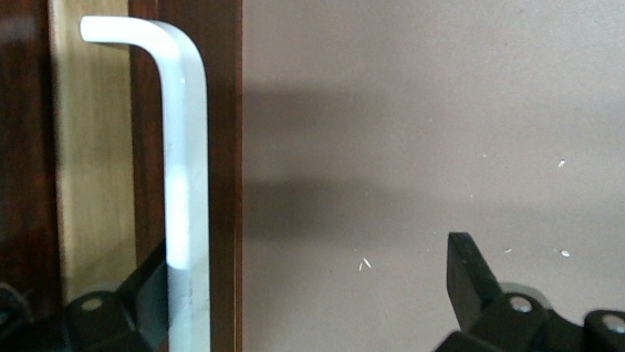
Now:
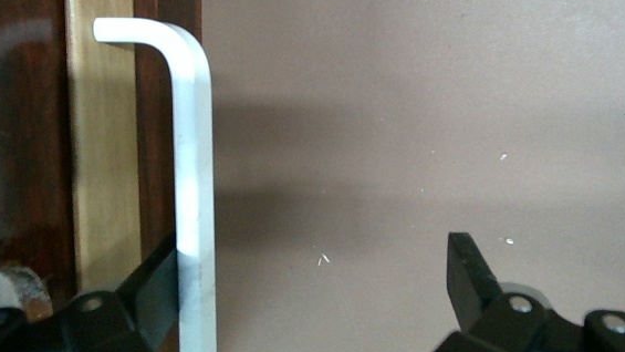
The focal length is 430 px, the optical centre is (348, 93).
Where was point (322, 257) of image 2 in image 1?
[363, 262]
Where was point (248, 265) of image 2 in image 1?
[287, 267]
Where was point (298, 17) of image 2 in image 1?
[343, 10]
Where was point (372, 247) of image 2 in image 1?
[417, 254]
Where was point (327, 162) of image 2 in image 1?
[372, 163]
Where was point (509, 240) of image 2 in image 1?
[566, 253]
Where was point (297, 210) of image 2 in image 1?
[338, 213]
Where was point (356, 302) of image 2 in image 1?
[399, 310]
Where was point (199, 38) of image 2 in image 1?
[240, 31]
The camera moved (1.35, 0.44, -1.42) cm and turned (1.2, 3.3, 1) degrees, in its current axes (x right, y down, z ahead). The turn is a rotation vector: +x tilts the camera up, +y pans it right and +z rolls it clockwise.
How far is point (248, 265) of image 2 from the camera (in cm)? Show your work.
In image 1: (287, 267)
Lens distortion: small
Without the rotation = (287, 267) rotated by (-1.2, -3.3, -1) degrees = (264, 281)
Shift in x = 264 - 248 = 16 px
Pixels from centre = 264 - 348 = -84 px
Depth = (focal length * move right - pixels from centre * move ahead) / shift = (430 * 1.35 - (-84) * (-1.42)) / 16 = (580.5 - 119.28) / 16 = 461.22 / 16 = 28.8 cm
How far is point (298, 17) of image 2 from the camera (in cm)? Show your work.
In image 1: (343, 10)
Lens distortion: small
Without the rotation = (343, 10) rotated by (-1.2, -3.3, -1) degrees = (317, 19)
Shift in x = 317 - 298 = 19 px
Pixels from centre = 317 - 348 = -31 px
Depth = (focal length * move right - pixels from centre * move ahead) / shift = (430 * 1.35 - (-31) * (-1.42)) / 19 = (580.5 - 44.02) / 19 = 536.48 / 19 = 28.2 cm
